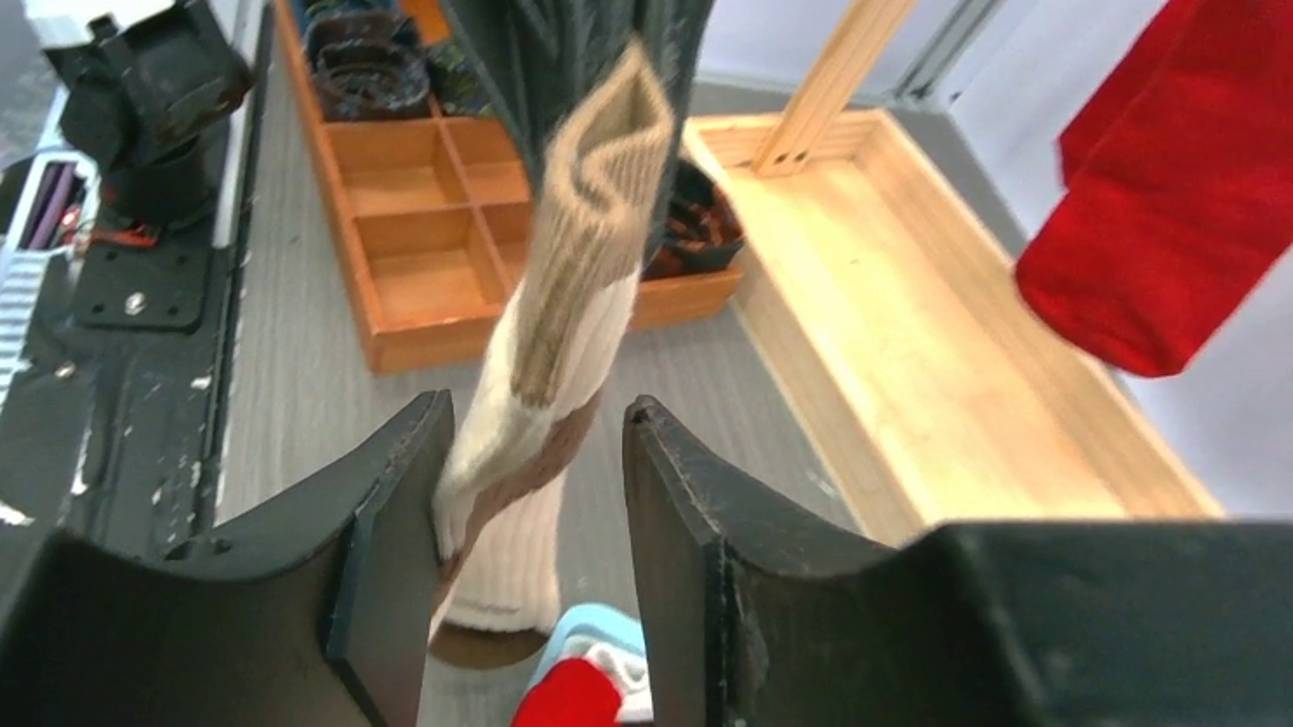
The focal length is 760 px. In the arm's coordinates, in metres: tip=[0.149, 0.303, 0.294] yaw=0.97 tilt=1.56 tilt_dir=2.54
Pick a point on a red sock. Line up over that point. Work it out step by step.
Red sock: at (1153, 253)
Where the gripper would land: (531, 409)
Error right in the picture ≈ 0.282 m
Error up in the picture ≈ 0.142 m
Picture right, in the arm's axes = (cos(yaw), sin(yaw)) = (cos(0.97), sin(0.97)) = (0.565, 0.825)
Picture up, in the arm's axes = (-sin(yaw), cos(yaw)) = (-0.825, 0.565)
Move = error right × picture right + error up × picture up = 0.282 × (0.565, 0.825) + 0.142 × (-0.825, 0.565) = (0.042, 0.313) m
Target = tip + move = (0.149, 0.303) + (0.042, 0.313) = (0.191, 0.616) m
Length of the move = √(0.042² + 0.313²) = 0.316 m
Lined up to begin with (within 0.02 m)? 0.316 ≥ 0.02, so no
